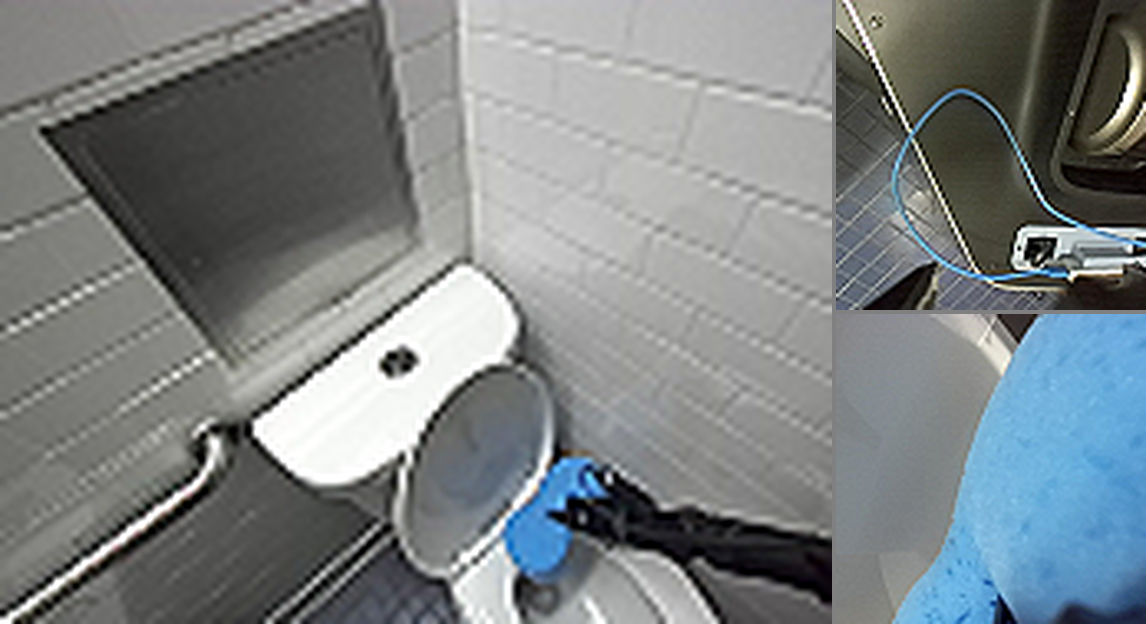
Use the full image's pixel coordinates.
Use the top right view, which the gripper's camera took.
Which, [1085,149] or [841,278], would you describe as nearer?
[1085,149]

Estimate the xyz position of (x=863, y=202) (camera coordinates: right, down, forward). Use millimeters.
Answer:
(-268, 101, 609)

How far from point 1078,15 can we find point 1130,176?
222 mm

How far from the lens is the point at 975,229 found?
0.311 meters

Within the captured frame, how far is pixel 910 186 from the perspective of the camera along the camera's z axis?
630 mm

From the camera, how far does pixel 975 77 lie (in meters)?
0.275

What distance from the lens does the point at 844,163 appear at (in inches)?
22.56

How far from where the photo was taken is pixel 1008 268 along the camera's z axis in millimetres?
334

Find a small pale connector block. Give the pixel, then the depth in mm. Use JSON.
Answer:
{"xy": [1081, 249], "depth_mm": 351}

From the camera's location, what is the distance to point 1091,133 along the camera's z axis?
0.266 m

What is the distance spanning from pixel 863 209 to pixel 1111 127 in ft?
1.765

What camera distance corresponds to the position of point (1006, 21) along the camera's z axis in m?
0.272

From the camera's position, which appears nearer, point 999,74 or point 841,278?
point 999,74

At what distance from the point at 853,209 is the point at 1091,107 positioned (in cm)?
53.1

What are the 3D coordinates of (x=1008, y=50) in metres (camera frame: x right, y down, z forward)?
(0.017, -0.097, 0.279)

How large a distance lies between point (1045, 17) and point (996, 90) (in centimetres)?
8.1

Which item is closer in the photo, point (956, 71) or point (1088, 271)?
point (956, 71)

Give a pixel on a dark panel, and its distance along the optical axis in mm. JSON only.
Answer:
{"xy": [979, 74], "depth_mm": 275}

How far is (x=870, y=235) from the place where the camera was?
2.087 feet
